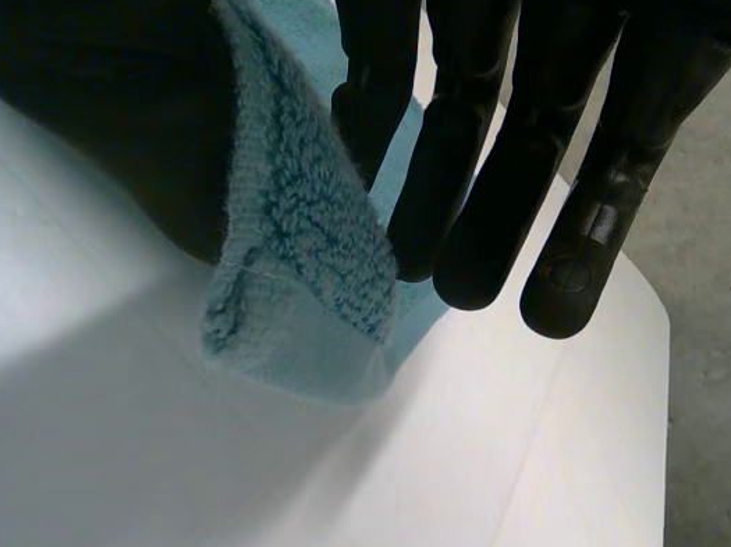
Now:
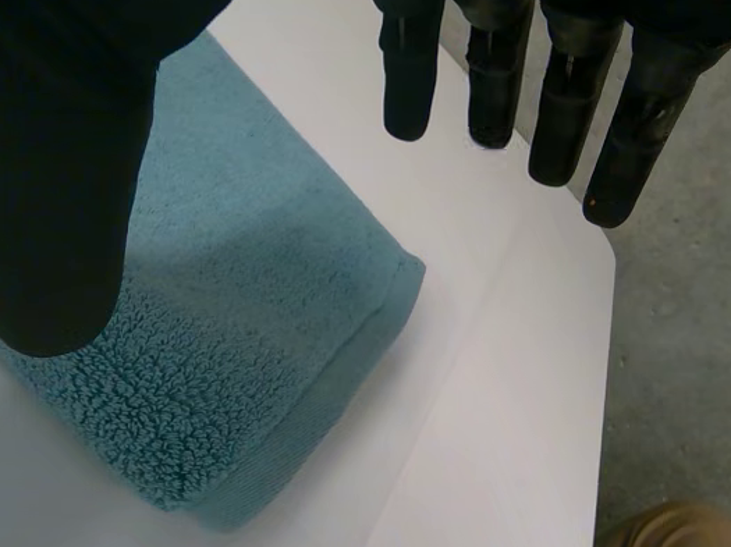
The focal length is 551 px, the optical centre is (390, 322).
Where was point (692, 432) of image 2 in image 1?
out of view
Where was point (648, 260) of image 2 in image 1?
[701, 326]
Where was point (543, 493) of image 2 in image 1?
out of view
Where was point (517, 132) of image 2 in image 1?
hidden
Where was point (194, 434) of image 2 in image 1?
moved
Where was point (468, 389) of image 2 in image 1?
[550, 465]
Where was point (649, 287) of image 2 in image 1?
[701, 351]
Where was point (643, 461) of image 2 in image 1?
[686, 524]
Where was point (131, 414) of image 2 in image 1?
moved
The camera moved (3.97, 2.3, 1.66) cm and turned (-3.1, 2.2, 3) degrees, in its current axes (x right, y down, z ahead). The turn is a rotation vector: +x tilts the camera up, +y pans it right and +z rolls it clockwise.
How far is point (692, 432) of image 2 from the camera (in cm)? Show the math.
In image 1: out of view, so can't triangulate
Depth ≈ 74.8 cm
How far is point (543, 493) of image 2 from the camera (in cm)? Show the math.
In image 1: out of view, so can't triangulate
Depth ≈ 30.7 cm
